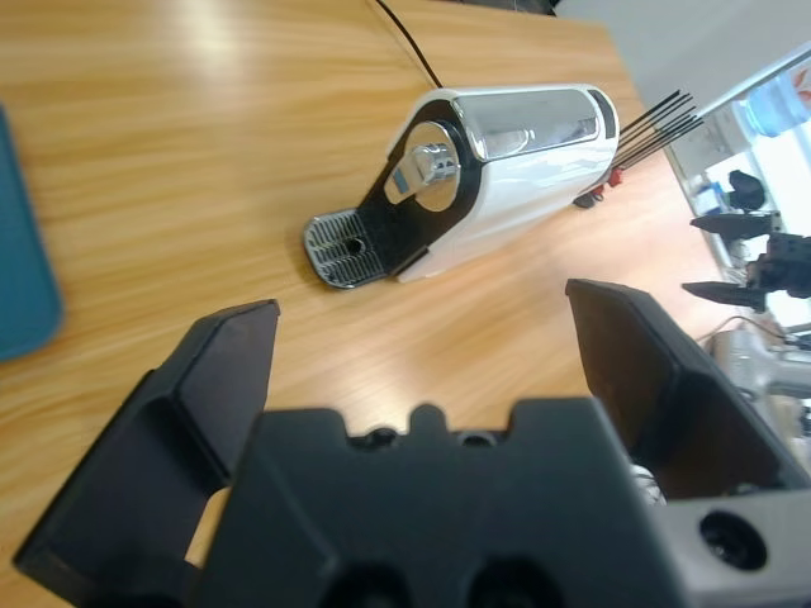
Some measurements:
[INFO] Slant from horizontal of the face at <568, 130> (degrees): 10°
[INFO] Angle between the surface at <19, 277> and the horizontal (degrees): 1°
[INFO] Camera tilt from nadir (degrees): 32°
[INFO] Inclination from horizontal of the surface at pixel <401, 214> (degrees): 88°
